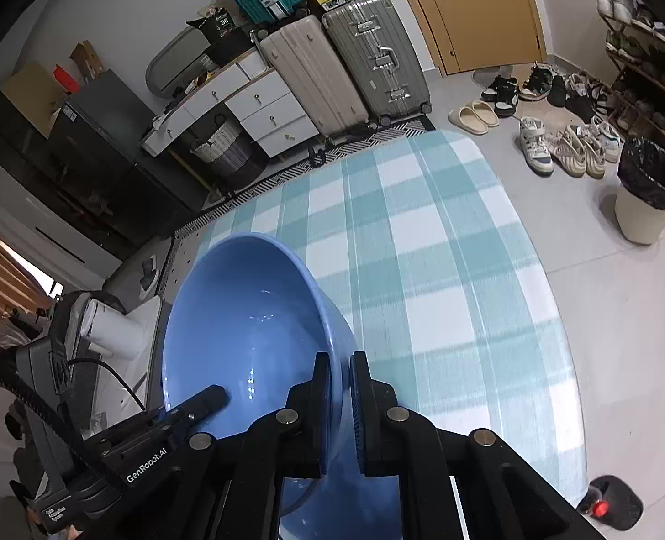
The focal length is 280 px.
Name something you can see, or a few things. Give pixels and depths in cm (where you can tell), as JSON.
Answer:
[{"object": "lined bin", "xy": [649, 191]}, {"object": "white appliance", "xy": [115, 328], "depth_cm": 70.2}]

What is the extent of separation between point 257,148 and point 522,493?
1.897 meters

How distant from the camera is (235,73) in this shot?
1.109m

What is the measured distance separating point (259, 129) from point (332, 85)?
478mm

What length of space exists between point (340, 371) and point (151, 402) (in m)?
0.862

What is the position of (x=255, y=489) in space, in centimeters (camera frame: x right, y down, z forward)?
(-1.8, 4.8, 4.6)

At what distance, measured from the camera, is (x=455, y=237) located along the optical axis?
359 mm

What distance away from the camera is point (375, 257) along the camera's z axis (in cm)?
40.4

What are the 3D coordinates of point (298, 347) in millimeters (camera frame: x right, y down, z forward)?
(-24, 54, 190)

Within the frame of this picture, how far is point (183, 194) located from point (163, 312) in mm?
1245

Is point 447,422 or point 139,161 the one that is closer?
point 447,422

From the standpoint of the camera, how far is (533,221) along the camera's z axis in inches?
29.33

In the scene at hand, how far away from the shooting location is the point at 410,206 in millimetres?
425

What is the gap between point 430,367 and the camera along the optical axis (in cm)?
28.9

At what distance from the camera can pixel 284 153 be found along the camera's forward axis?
1716mm

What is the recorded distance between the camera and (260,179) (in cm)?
168.7

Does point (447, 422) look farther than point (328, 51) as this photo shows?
No

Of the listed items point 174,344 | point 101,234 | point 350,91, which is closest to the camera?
point 174,344
